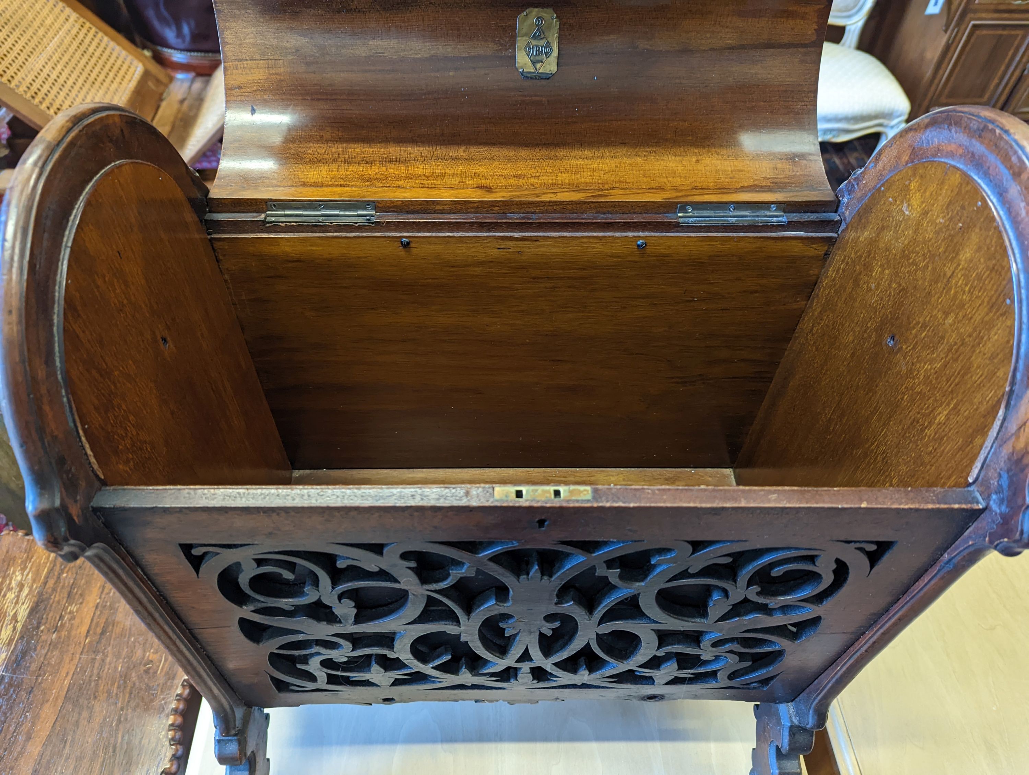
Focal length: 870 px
The Euclidean distance from the pierced scrollwork carving near (527, 612) to the brass lock plate near (537, 43) measures 37.6 cm.
Measured point to point, point (747, 114) and point (189, 540) are 46.4 cm apart.
The scene depth at the brass lock plate near (537, 43) is 59.2 cm.
